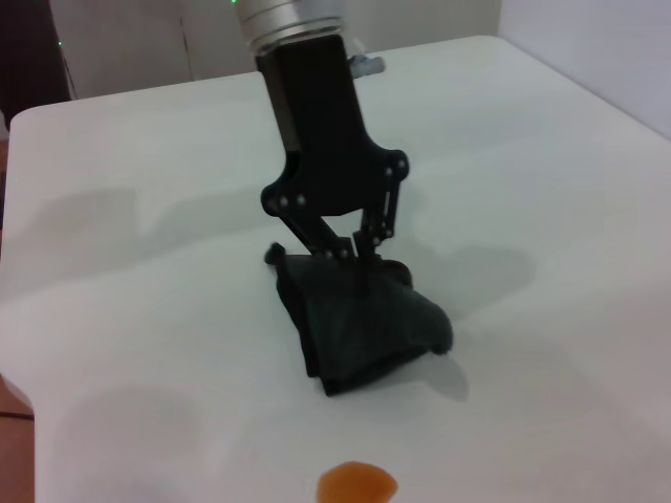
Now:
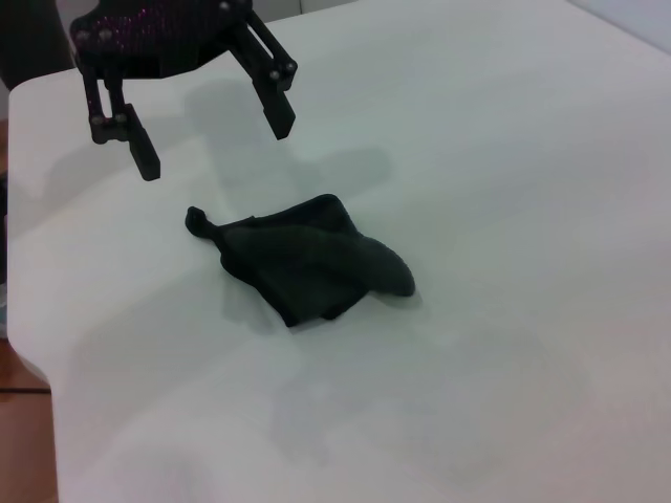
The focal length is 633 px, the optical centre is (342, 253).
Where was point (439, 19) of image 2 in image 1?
[431, 78]
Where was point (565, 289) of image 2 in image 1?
[537, 344]
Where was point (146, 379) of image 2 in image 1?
[127, 409]
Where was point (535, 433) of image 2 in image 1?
[501, 482]
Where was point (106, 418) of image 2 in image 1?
[85, 445]
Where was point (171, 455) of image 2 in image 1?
[147, 485]
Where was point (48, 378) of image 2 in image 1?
[32, 403]
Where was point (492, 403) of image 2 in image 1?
[462, 451]
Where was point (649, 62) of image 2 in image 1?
[626, 132]
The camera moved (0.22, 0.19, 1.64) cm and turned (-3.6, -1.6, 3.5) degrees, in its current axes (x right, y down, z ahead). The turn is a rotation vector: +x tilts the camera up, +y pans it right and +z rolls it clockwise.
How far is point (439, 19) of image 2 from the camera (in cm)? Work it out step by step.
In image 1: (431, 78)
Lens distortion: small
Corrected for the turn = (431, 78) rotated by (3.6, 1.6, -3.5) degrees = (439, 28)
Shift in y = 28 - 19 = 9 px, too small to triangulate
Estimated depth ≈ 70.3 cm
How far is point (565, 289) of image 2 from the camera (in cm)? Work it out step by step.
In image 1: (537, 344)
Lens distortion: small
Corrected for the turn = (537, 344) rotated by (3.6, 1.6, -3.5) degrees = (559, 292)
Shift in x = 559 - 565 = -6 px, too small to triangulate
Estimated depth ≈ 39.1 cm
